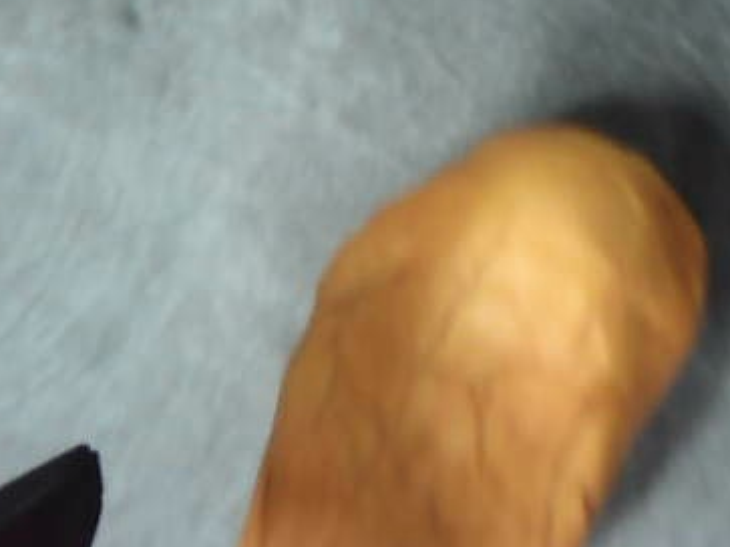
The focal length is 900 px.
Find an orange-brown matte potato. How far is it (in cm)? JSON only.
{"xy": [505, 322], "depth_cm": 11.1}
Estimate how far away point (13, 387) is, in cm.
18.6
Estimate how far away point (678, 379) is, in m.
0.15
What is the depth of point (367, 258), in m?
0.12
